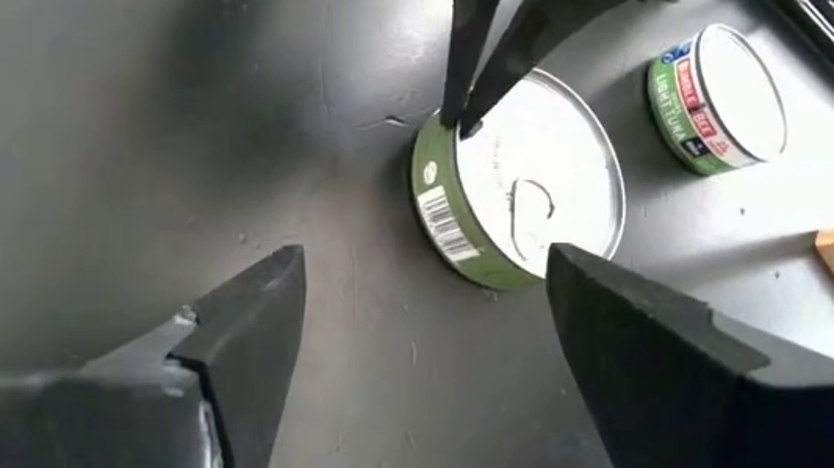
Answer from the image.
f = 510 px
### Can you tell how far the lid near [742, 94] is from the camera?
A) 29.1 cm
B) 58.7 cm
A) 29.1 cm

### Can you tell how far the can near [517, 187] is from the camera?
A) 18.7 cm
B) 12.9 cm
A) 18.7 cm

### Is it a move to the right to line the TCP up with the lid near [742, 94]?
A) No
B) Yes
B) Yes

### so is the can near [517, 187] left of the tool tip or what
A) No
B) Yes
A) No

